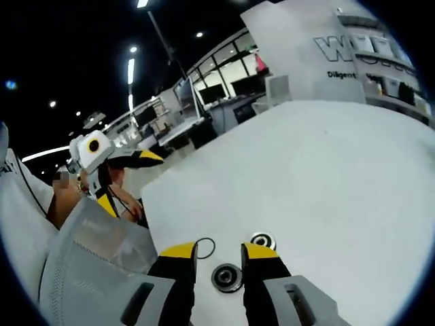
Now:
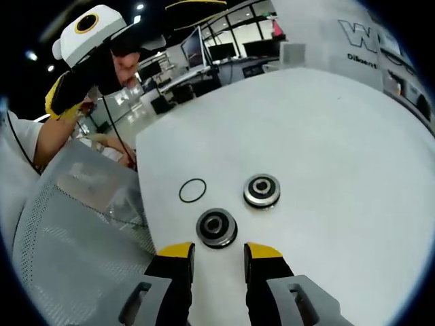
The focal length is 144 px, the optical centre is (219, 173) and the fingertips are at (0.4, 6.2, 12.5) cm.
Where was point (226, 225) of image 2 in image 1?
[235, 275]
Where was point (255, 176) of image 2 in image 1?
[254, 234]
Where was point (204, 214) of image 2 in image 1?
[216, 269]
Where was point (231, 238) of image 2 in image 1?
[240, 284]
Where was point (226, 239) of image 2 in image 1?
[236, 285]
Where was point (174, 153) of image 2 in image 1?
[182, 212]
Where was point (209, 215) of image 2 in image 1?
[221, 269]
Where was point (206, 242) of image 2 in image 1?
[220, 289]
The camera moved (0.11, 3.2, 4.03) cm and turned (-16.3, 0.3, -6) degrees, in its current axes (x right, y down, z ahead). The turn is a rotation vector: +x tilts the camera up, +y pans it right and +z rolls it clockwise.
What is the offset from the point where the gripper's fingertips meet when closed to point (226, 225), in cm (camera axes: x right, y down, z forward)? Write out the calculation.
Same point in image 1: (235, 275)
Lens distortion: too large to triangulate
Depth ≈ 13.6 cm
Right of the camera ≈ 0.7 cm
Down from the camera ≈ 5.1 cm
From the fingertips = (right, down, depth) − fingertips = (0.7, 5.1, 13.6) − (0.4, 6.2, 12.5) = (0.3, -1.1, 1.1) cm
Would the fingertips close on that exact spot? maybe
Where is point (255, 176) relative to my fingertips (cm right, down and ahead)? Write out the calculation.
Same point in image 1: (254, 234)
Lens distortion: too large to triangulate
Depth ≈ 16.8 cm
Right of the camera = (x − centre x) × depth ÷ focal length = (255 − 219) × 16.8 ÷ 144 = 4.2 cm
Down from the camera = (y − centre y) × depth ÷ focal length = (176 − 173) × 16.8 ÷ 144 = 0.4 cm
From the fingertips = (right, down, depth) − fingertips = (4.2, 0.4, 16.8) − (0.4, 6.2, 12.5) = (3.8, -5.8, 4.3) cm
Would the fingertips close on that exact spot? no
